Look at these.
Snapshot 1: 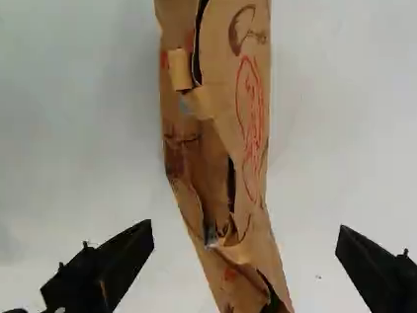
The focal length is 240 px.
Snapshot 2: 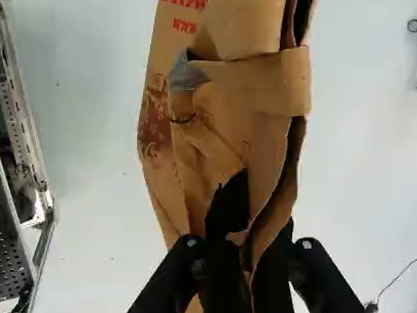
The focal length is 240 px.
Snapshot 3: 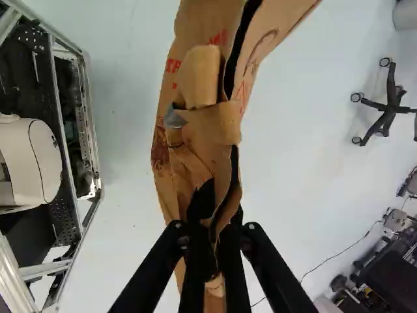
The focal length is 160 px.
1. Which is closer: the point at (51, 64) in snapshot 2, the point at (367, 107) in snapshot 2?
the point at (51, 64) in snapshot 2
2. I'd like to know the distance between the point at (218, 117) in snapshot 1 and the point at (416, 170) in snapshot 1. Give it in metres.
0.659 m
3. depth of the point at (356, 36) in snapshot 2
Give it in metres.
1.008 m
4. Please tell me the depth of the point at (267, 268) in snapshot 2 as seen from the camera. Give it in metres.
0.113 m
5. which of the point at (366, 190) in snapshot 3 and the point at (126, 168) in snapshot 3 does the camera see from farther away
the point at (366, 190) in snapshot 3
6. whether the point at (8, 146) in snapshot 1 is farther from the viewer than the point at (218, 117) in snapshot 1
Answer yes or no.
yes
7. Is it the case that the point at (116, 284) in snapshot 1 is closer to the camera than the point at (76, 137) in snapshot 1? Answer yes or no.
yes
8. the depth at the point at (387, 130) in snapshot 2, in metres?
1.294 m
